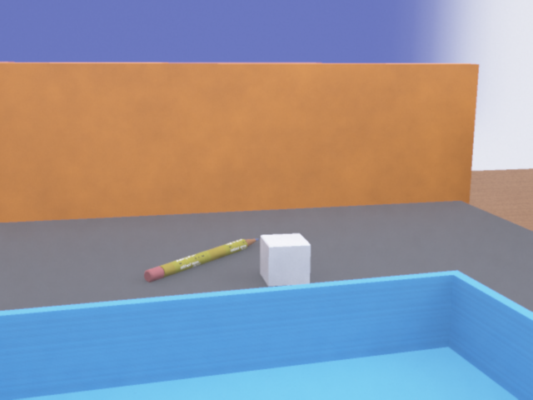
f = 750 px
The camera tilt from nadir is 78°.
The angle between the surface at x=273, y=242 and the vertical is 89°.
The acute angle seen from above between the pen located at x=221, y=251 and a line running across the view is 53°.
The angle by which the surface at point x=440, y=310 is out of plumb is 0°.
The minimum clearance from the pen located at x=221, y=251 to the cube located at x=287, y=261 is 5 cm.
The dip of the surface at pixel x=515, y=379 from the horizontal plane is 90°.
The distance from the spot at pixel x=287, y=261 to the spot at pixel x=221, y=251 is 9 cm.
